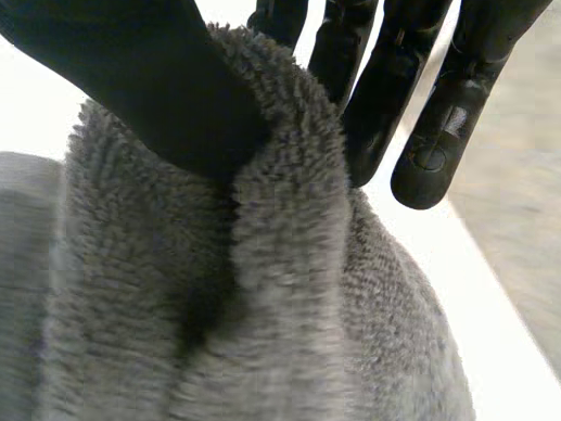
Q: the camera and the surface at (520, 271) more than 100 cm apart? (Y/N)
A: N
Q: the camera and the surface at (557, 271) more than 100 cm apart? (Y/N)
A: N
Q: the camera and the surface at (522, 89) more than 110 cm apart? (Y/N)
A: N
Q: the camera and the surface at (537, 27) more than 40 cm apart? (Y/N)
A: Y
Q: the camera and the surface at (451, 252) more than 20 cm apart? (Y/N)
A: Y
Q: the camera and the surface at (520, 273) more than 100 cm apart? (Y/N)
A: N
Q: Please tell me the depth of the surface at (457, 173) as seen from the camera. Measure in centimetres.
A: Roughly 73.3 cm
